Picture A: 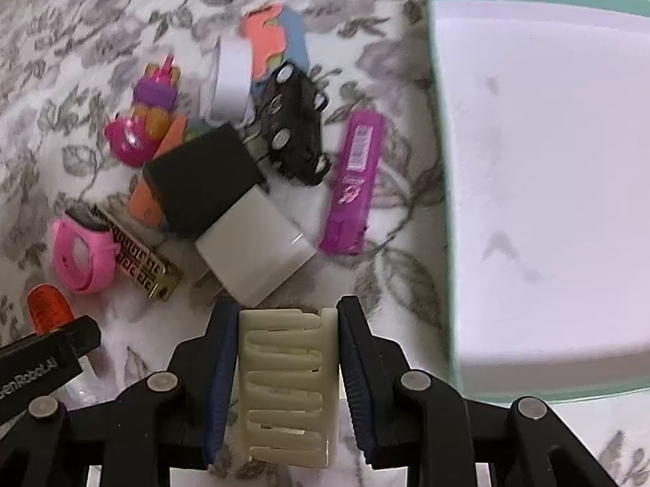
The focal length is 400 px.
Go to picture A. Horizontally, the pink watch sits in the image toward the left.
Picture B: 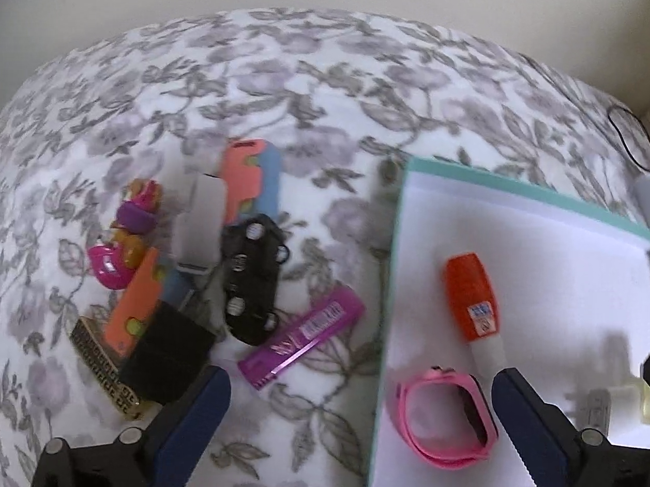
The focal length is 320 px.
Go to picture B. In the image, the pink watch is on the right.
